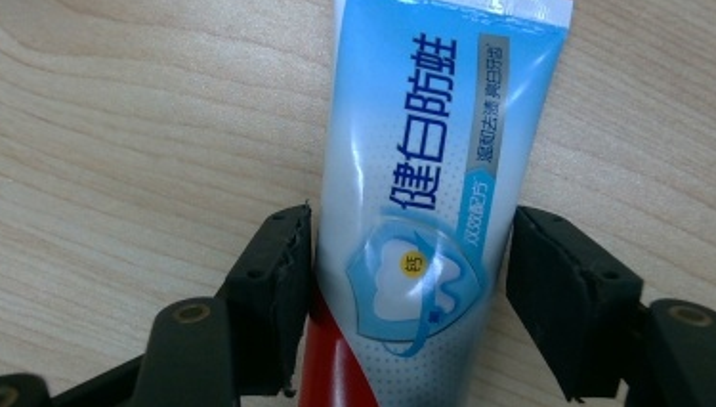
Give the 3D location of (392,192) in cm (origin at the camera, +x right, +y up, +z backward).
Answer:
(0.8, 0.2, -9.0)

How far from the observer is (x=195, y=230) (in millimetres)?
116

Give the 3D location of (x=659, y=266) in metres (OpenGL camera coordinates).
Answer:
(0.083, -0.017, -0.110)

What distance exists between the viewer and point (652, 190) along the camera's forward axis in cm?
10.8

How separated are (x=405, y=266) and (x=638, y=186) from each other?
7.1 cm

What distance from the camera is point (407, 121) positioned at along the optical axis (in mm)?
92

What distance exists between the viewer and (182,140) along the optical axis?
0.115 meters

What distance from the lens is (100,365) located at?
0.121m

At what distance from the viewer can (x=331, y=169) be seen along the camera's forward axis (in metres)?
0.094

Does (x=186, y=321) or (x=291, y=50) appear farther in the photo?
(x=291, y=50)

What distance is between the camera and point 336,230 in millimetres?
92

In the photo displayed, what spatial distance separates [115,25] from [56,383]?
10.2cm

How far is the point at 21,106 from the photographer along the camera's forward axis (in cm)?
11.6

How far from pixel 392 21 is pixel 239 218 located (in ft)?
0.211

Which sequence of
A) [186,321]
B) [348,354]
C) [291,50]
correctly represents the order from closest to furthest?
1. [186,321]
2. [348,354]
3. [291,50]

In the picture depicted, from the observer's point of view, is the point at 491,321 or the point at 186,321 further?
the point at 491,321

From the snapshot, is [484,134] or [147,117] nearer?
[484,134]

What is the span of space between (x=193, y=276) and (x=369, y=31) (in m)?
0.080

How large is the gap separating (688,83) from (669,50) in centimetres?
1.0

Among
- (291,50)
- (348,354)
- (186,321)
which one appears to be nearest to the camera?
(186,321)

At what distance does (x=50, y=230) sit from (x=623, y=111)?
16.0 cm

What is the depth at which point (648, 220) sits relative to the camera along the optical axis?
10.9 cm

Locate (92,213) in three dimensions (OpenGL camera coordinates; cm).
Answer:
(-7.3, -0.3, -11.7)
